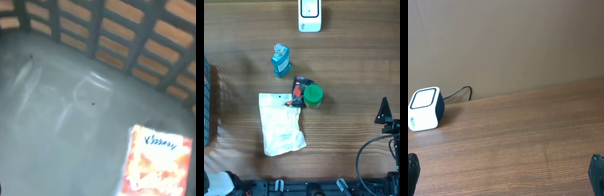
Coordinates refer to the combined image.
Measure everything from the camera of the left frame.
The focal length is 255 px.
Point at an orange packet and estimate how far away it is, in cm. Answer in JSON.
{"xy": [156, 177], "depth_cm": 19.9}
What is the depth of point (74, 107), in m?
0.233
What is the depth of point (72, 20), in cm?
20.1
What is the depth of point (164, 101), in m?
0.240
